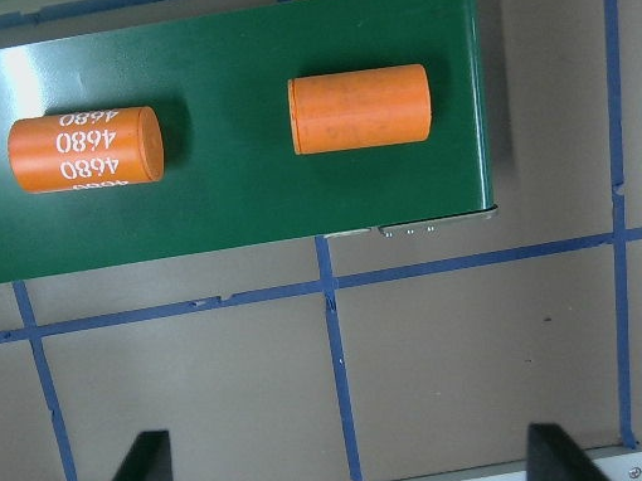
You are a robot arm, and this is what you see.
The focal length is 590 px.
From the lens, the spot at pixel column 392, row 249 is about 470 mm away.
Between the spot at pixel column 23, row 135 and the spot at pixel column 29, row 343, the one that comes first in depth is the spot at pixel column 23, row 135.
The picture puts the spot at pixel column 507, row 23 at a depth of 431 mm.
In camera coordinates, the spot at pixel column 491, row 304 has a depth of 486 mm.
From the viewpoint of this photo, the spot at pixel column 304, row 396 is 499 mm away.
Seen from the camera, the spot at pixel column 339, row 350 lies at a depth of 490 mm.
